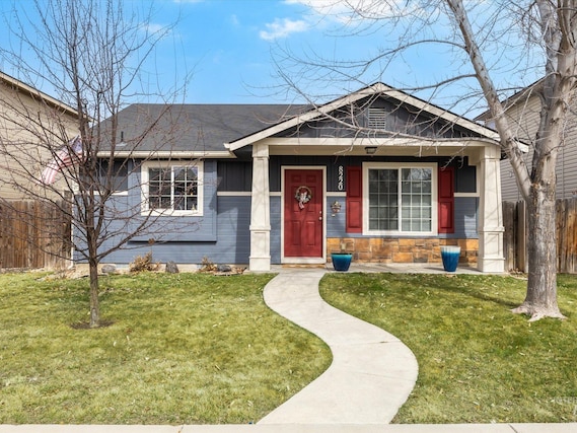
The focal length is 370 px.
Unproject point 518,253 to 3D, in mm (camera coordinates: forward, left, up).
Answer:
(8722, -5511, -872)

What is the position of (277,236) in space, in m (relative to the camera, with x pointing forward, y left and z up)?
(9.78, 0.28, -0.53)

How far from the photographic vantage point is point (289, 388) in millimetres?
3244

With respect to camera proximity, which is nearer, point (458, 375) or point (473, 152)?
point (458, 375)

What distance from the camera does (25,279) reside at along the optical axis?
828cm

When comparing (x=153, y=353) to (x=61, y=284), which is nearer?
(x=153, y=353)

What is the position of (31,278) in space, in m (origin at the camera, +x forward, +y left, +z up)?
(8.40, 5.62, -1.36)

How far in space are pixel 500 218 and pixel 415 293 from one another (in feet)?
11.8

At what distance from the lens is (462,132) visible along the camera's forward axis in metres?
8.38

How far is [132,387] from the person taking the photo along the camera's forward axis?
10.7 feet

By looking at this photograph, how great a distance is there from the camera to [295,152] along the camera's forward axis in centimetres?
934

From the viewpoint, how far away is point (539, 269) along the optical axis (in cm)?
514

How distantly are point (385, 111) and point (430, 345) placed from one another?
6002mm

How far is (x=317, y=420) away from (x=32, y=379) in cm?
262

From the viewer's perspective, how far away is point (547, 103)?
5224 millimetres

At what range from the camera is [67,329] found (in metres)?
4.75

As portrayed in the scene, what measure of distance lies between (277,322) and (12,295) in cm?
502

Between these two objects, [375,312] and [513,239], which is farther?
[513,239]

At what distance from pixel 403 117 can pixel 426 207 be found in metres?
2.58

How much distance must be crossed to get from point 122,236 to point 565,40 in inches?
374

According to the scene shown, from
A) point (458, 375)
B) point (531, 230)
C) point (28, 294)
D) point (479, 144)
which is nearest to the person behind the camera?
point (458, 375)

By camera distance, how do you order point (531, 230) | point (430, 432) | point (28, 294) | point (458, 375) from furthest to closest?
point (28, 294) → point (531, 230) → point (458, 375) → point (430, 432)

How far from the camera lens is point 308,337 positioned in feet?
14.7
